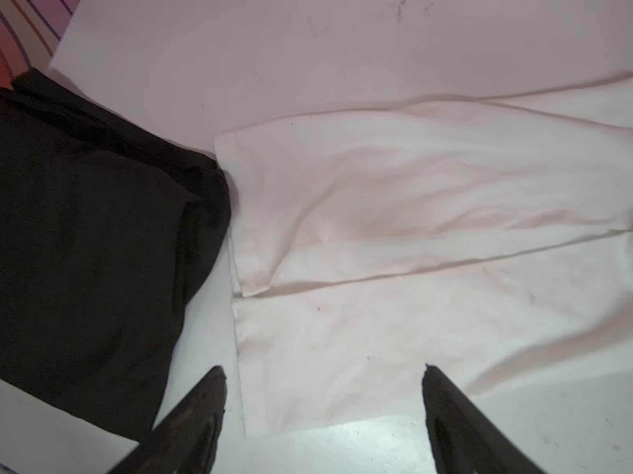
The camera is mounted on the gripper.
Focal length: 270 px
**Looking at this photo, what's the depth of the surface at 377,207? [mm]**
About 236 mm from the camera.

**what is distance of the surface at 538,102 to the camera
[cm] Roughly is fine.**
Somewhere near 23 cm.

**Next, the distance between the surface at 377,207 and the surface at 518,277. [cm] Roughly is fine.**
It's about 13 cm.

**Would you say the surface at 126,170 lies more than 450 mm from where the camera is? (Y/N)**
N.

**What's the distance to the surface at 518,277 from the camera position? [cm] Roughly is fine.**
22 cm.

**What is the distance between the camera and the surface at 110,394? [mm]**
Its depth is about 217 mm.

